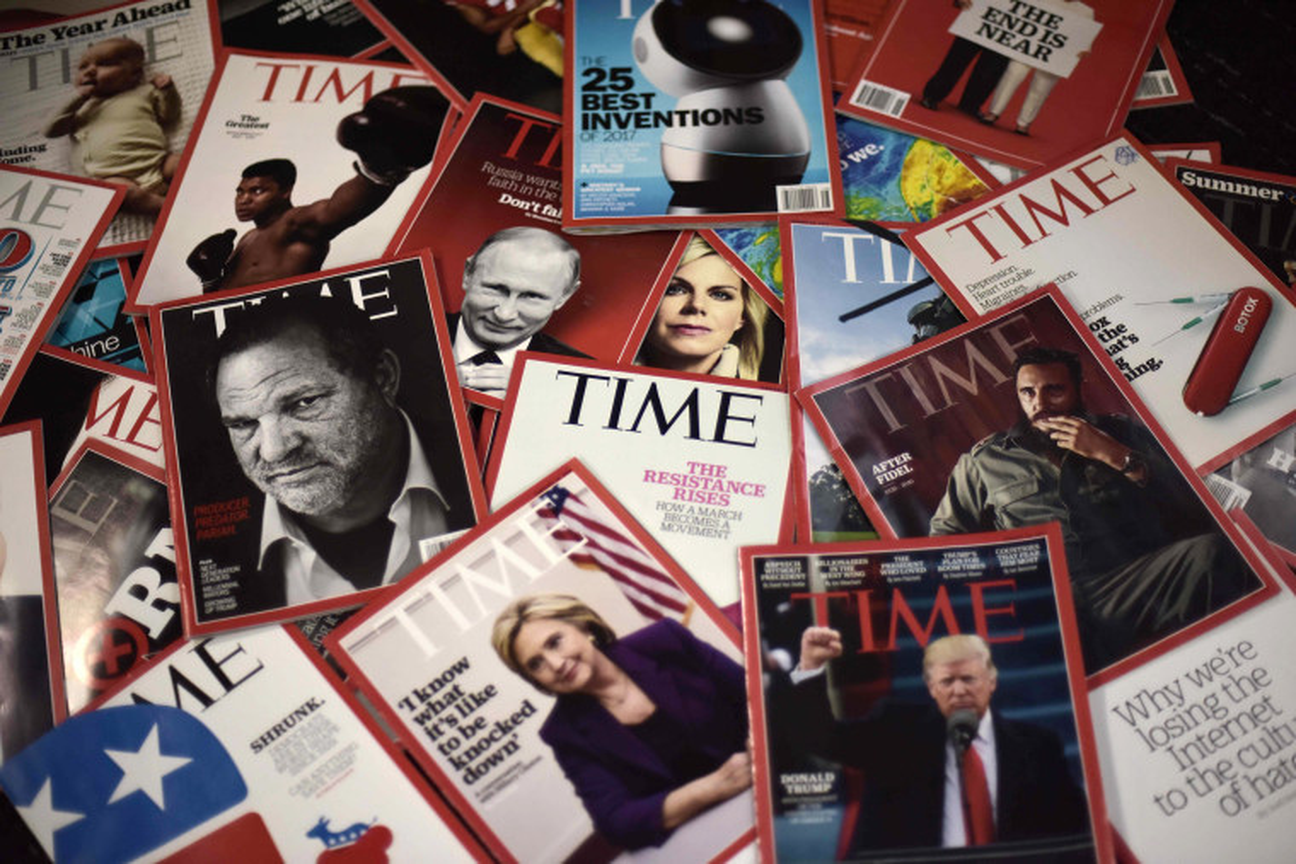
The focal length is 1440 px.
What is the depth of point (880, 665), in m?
0.91
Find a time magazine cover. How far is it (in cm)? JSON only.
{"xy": [1041, 466], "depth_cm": 96.1}
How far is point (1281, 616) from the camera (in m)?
0.92
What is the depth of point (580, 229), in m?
1.07
